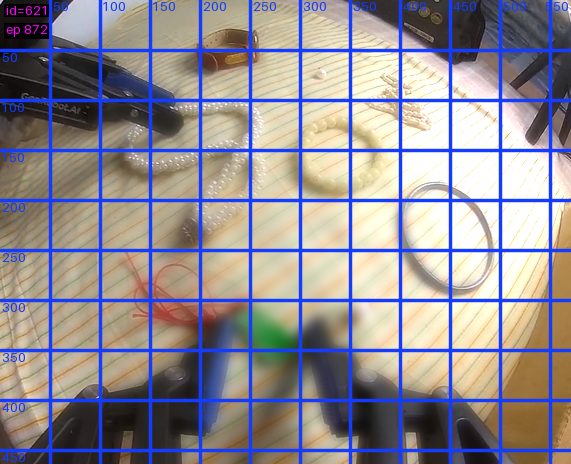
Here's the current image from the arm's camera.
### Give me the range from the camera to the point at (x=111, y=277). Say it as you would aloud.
twelve centimetres

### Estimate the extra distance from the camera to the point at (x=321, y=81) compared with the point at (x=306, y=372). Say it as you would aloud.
nine centimetres

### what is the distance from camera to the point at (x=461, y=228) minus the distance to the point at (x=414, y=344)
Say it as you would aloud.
three centimetres

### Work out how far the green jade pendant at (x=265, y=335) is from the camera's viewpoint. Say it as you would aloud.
eleven centimetres

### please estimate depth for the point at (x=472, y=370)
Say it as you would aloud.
ten centimetres

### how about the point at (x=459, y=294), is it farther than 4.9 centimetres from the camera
yep

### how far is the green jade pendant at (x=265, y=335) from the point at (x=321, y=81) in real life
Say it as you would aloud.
nineteen centimetres

